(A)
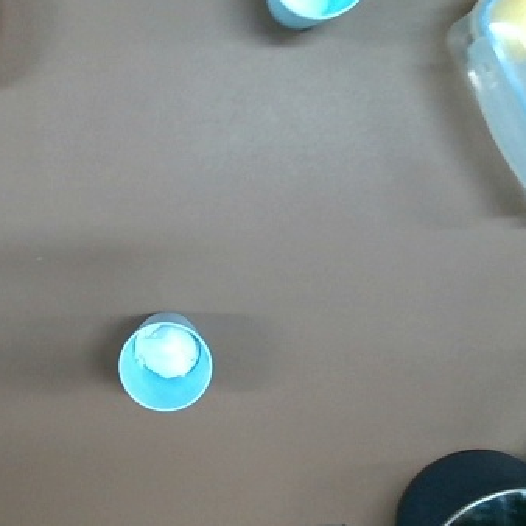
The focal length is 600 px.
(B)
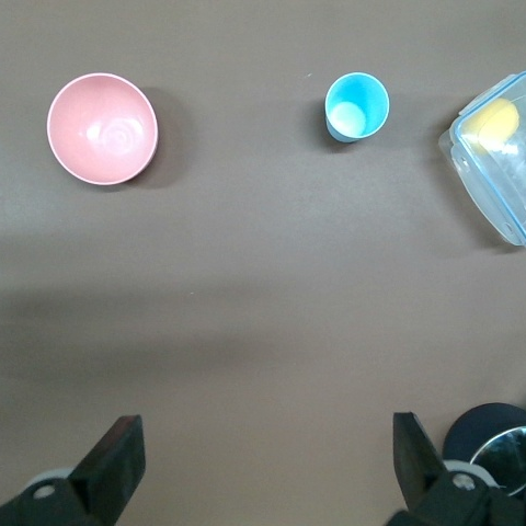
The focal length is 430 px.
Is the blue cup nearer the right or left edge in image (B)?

right

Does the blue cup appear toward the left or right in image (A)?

left

